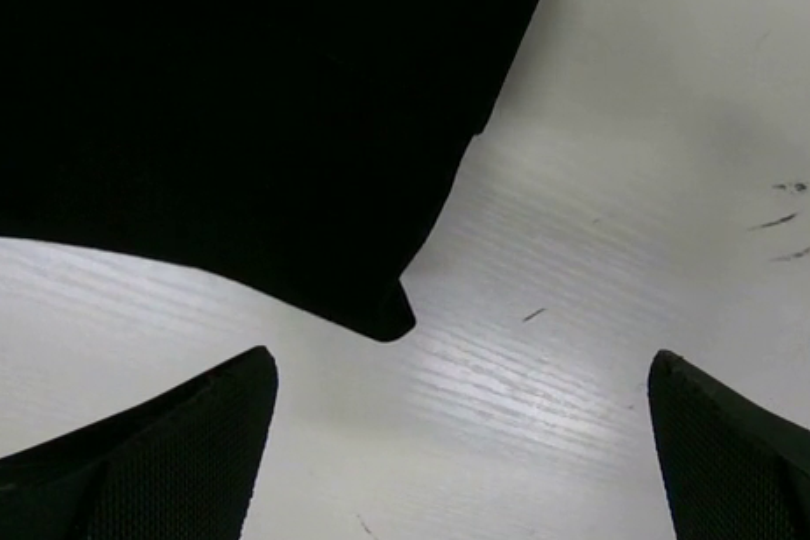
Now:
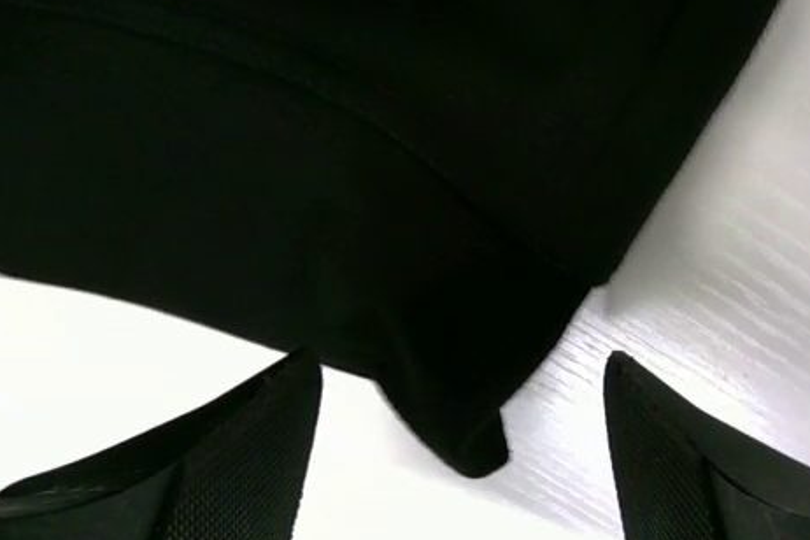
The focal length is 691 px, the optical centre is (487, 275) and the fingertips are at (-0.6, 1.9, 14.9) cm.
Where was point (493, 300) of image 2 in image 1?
[394, 180]
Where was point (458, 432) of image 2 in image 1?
[369, 309]
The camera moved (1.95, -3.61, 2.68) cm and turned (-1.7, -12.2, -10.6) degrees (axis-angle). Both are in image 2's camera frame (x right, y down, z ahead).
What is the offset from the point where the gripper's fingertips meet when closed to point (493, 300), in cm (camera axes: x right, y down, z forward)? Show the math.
Match in image 1: (394, 180)
Lens distortion: small
Corrected for the turn = (394, 180) rotated by (1.7, 12.2, 10.6) degrees = (562, 157)
Disparity in y = 157 − 300 = -143 px
Pixels from centre = 157 − 275 = -118 px
Depth = (focal length × move down − pixels from centre × move ahead) ÷ disparity = (691 × (-3.61) − (-118) × 2.68) ÷ (-143) = (-2494.51 − (-316.24)) ÷ (-143) = -2178.27 ÷ (-143) = 15.2 cm
Right of the camera = (x − centre x) × depth ÷ focal length = (493 − 487) × 15.2 ÷ 691 = 0.1 cm
Down from the camera = (y − centre y) × depth ÷ focal length = (300 − 275) × 15.2 ÷ 691 = 0.5 cm
From the fingertips = (right, down, depth) − fingertips = (0.1, 0.5, 15.2) − (-0.6, 1.9, 14.9) = (0.7, -1.4, 0.3) cm
Is that point where the fingertips would close? maybe
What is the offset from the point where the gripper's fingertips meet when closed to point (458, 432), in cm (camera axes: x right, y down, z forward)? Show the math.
Match in image 1: (369, 309)
Lens distortion: small
Corrected for the turn = (369, 309) rotated by (1.7, 12.2, 10.6) degrees = (514, 280)
Disparity in y = 280 − 432 = -152 px
Pixels from centre = 280 − 275 = 5 px
Depth = (focal length × move down − pixels from centre × move ahead) ÷ disparity = (691 × (-3.61) − 5 × 2.68) ÷ (-152) = (-2494.51 − 13.4) ÷ (-152) = -2507.91 ÷ (-152) = 16.5 cm
Right of the camera = (x − centre x) × depth ÷ focal length = (458 − 487) × 16.5 ÷ 691 = -0.7 cm
Down from the camera = (y − centre y) × depth ÷ focal length = (432 − 275) × 16.5 ÷ 691 = 3.7 cm
From the fingertips = (right, down, depth) − fingertips = (-0.7, 3.7, 16.5) − (-0.6, 1.9, 14.9) = (-0.1, 1.8, 1.6) cm
Is that point where the fingertips would close? no
